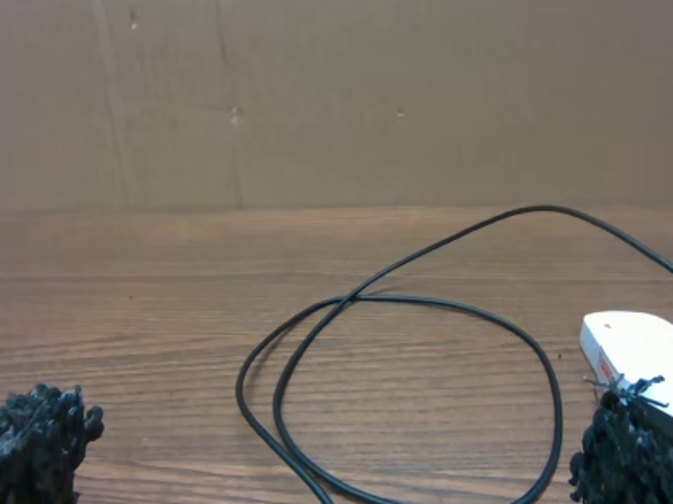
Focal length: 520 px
Which side would I find the socket at [660, 358] on relative to my fingers, left or right?
A) right
B) left
A)
Find the depth of the socket at [660, 358].
A) 3.7 in
B) 19.5 in
C) 11.2 in
D) 6.5 in
C)
